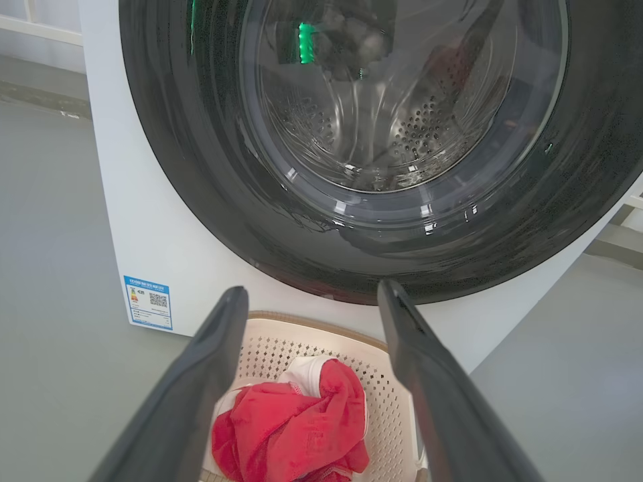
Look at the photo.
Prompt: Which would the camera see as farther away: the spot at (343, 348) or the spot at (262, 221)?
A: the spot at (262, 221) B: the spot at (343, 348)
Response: B

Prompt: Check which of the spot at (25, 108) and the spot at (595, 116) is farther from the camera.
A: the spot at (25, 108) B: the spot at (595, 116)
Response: A

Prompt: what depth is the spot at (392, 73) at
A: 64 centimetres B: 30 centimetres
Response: B

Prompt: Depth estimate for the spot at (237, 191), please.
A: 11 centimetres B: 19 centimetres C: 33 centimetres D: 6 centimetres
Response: C

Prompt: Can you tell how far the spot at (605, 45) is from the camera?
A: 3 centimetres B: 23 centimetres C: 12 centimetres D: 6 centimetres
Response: B

